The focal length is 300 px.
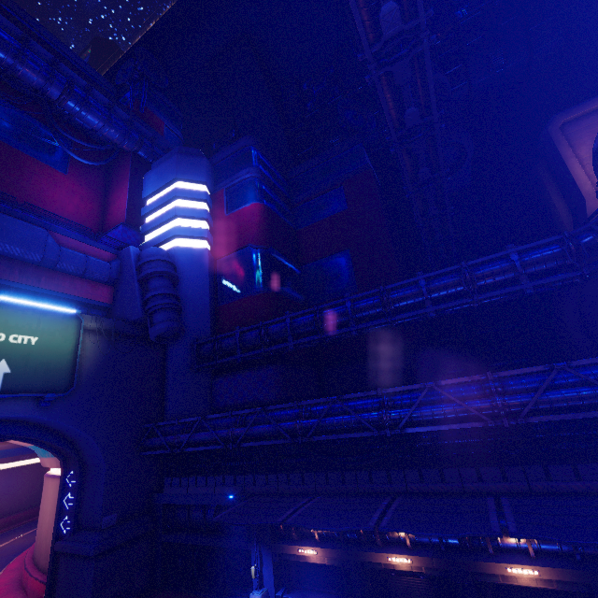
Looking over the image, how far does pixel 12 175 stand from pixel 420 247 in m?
47.9

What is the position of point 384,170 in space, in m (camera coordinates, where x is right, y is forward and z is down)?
(15.86, 55.47, -23.83)

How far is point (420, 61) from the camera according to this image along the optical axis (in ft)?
44.3

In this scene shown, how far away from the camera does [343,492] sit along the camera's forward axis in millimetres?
16312

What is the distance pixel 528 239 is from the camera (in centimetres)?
3588

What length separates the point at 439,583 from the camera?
13844mm

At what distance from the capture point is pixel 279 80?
194 feet

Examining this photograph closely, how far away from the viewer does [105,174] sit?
39156 millimetres

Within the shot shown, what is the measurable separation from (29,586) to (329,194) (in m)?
44.2

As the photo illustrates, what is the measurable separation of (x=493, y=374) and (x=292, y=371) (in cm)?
1610

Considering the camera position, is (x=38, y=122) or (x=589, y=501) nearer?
(x=589, y=501)

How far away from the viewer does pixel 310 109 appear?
55281mm

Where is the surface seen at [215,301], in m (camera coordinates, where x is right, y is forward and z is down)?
(-8.55, 30.58, 0.24)

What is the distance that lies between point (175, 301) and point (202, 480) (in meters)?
13.6

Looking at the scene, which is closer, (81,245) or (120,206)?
(81,245)

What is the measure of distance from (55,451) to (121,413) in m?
5.43

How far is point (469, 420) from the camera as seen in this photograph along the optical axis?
15.1m

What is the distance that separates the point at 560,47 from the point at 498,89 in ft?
25.7

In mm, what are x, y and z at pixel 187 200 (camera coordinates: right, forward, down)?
(-12662, 33906, -11178)

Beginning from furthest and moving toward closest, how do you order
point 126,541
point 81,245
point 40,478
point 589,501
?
point 40,478, point 81,245, point 126,541, point 589,501

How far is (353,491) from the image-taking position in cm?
1608

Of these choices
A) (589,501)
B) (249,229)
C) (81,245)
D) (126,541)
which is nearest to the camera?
(589,501)

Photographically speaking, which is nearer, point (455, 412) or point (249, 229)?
point (455, 412)
